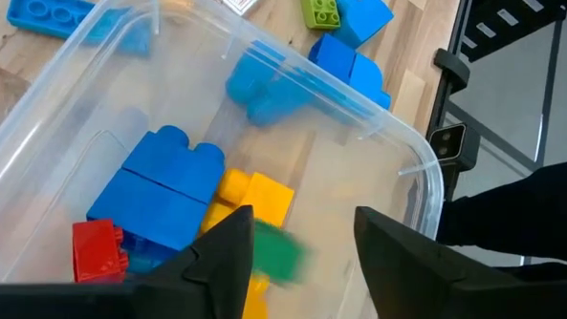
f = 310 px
[request] What distance separates the yellow blocks at pixel <259, 197> from the camera?
[reply] ~25 cm.
[request] Which has the larger distance to the camera, the point at <243, 69> or the point at <556, 132>?
[reply] The point at <556, 132>.
[request] How long would a straight line from the yellow blocks at pixel <259, 197> to the point at <527, 91> be?
[reply] ~228 cm.
[request] Which one is deeper in the image, the point at <557, 70> or the point at <249, 277>?
[reply] The point at <557, 70>.
[request] What's the depth to the point at <18, 134>?
[reply] ~23 cm.
[request] How far does the camera sit from the point at <523, 14>?
[reply] ~59 cm.
[request] What's the depth to the point at <527, 91>?
[reply] ~190 cm.
